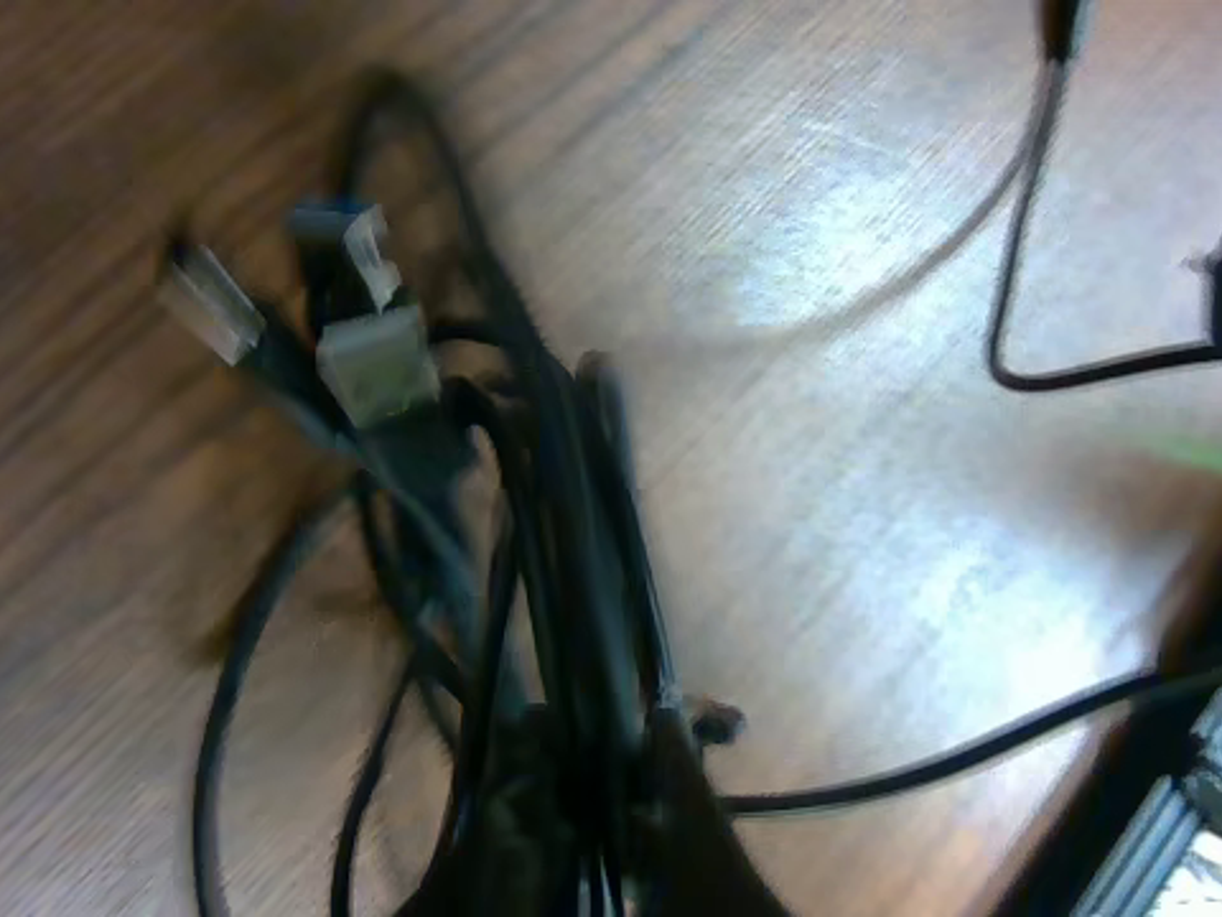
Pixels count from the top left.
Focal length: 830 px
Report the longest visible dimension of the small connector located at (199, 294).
1.9 cm
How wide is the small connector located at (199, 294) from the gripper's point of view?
1.1 cm
